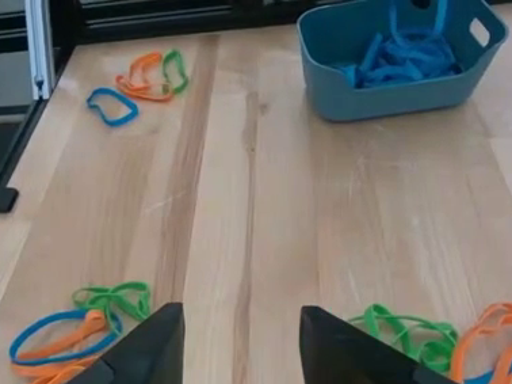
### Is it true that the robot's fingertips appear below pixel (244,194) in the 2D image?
Yes

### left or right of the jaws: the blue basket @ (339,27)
Right

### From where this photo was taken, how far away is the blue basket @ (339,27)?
16.0 inches

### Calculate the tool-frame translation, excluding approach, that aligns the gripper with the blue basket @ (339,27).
4.5 inches to the right, 4.1 inches up

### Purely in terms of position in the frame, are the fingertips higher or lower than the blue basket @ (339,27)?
Lower

